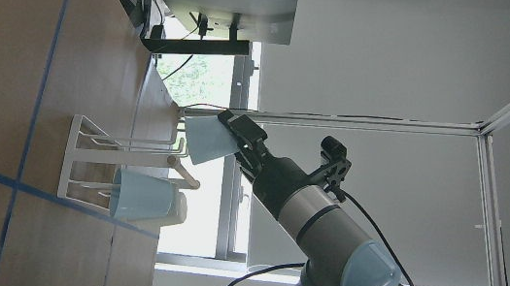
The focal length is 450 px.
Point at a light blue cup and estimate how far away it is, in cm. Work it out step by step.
Location: (143, 198)
Endpoints: (112, 191), (170, 206)
Span in pixels = √((170 - 112)² + (206 - 191)²) = 60 px
Actual span ≈ 9.2 cm
Depth = focal length · actual span / span in pixels = 450 · 9.2 / 60 = 69.0 cm
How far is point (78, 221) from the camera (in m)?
0.76
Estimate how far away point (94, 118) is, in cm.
79.5
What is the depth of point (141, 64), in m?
1.03
